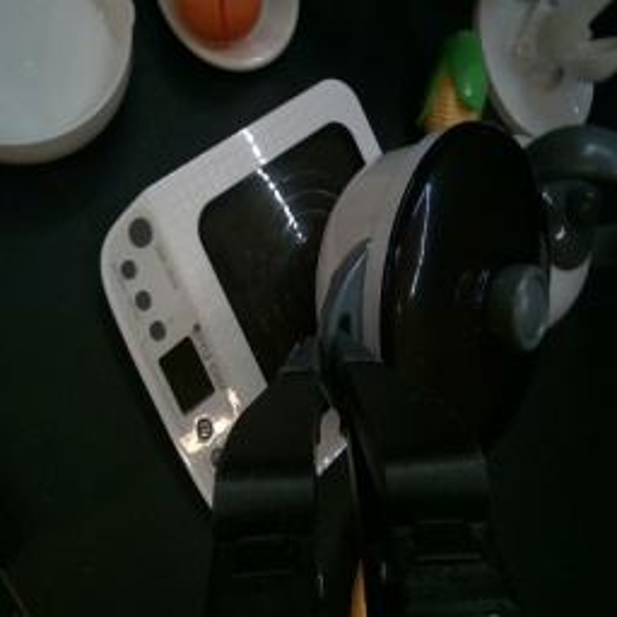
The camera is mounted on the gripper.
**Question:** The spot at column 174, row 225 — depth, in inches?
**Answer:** Approx. 8.5 inches.

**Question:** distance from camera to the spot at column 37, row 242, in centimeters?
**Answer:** Approx. 22.1 centimeters.

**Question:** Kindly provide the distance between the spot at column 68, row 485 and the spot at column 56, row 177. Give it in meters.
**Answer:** Approx. 0.137 meters.

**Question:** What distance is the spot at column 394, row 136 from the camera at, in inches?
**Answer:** Approx. 12.0 inches.

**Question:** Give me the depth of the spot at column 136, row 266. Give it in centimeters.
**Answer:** Approx. 21.2 centimeters.

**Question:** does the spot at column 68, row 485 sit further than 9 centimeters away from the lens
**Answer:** Yes.

